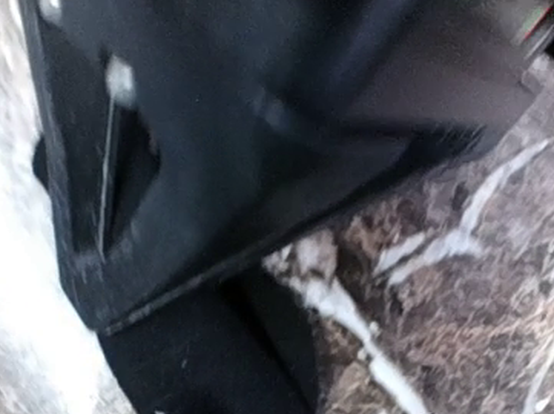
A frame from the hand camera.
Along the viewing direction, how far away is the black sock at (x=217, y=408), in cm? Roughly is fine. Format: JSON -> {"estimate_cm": 10}
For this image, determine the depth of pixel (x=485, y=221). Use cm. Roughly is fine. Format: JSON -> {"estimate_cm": 14}
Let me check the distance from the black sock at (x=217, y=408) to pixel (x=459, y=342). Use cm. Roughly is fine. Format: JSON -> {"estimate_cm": 7}
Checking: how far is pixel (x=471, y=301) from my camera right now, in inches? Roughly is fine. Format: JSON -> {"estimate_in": 5}
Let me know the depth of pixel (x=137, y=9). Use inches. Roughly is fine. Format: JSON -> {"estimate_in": 2}
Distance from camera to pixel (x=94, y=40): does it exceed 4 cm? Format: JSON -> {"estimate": true}
